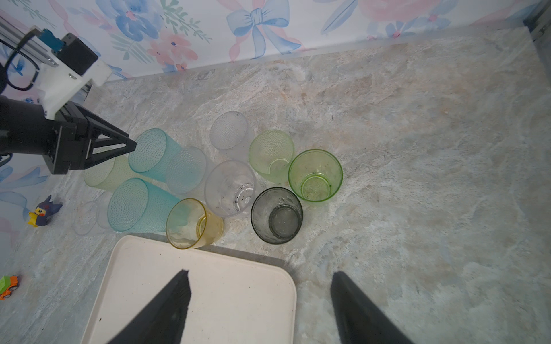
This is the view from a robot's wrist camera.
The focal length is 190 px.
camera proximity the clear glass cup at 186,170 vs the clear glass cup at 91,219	clear glass cup at 186,170
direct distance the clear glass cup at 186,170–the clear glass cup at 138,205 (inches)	3
